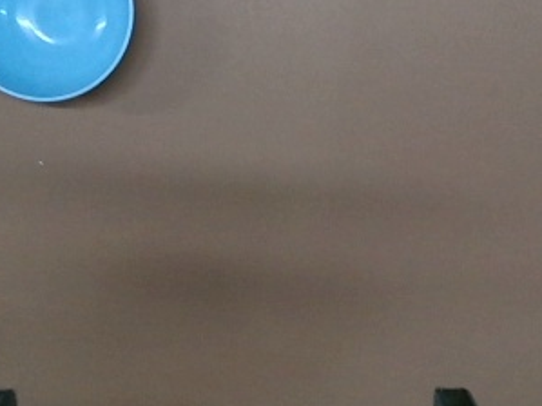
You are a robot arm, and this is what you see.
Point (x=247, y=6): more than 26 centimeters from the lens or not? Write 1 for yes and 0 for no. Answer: 1
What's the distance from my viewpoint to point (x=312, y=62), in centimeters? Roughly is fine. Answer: 56 centimeters
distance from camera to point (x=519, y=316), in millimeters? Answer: 615 millimeters
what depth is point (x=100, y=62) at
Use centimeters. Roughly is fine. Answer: 54 centimeters
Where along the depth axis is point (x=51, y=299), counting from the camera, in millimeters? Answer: 604 millimeters
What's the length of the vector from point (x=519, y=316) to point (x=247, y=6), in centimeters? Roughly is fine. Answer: 35 centimeters
